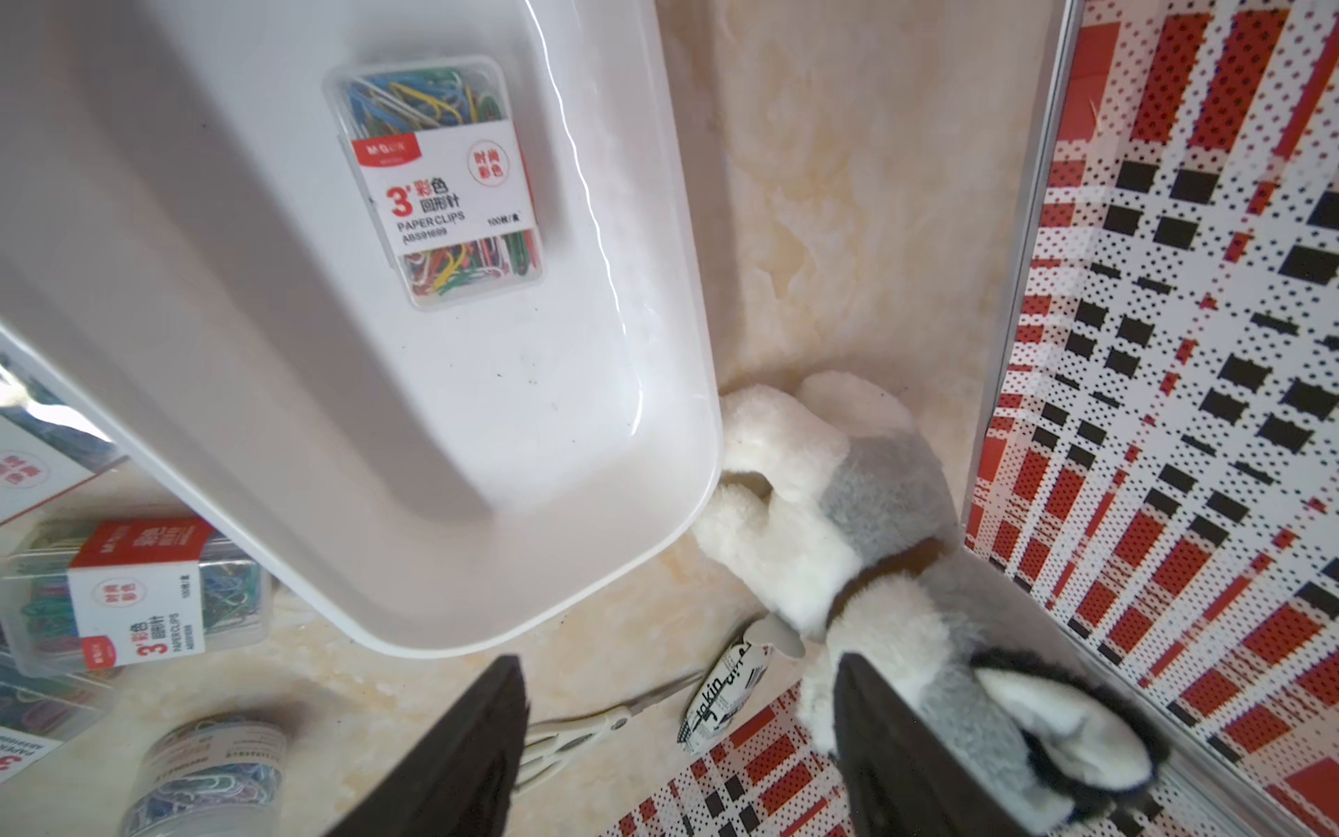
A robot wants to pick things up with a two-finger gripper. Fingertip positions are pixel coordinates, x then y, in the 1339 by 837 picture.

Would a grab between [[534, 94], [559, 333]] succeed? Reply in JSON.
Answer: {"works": false, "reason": "slips"}

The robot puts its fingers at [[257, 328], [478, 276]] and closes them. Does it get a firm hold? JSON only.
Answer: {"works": false, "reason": "finger_hits_object"}

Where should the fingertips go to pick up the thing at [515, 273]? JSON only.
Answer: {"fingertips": [[328, 204], [549, 172]]}

